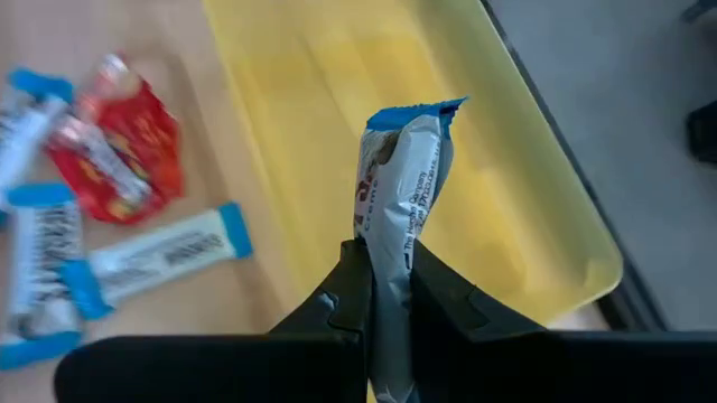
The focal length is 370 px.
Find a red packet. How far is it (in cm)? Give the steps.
Pixel: (115, 160)
Opposite edges: (79, 95), (161, 208)
Size in the image = √((161 − 79)² + (208 − 95)²) = 140 px
Actual size ≈ 8.5 cm
Distance = focal length × actual size ÷ size in the image = 370 × 8.5 ÷ 140 = 22.5 cm
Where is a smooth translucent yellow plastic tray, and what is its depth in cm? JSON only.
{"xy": [329, 59], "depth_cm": 29.0}
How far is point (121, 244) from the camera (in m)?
0.198
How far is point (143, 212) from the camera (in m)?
0.212
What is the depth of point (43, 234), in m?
0.192
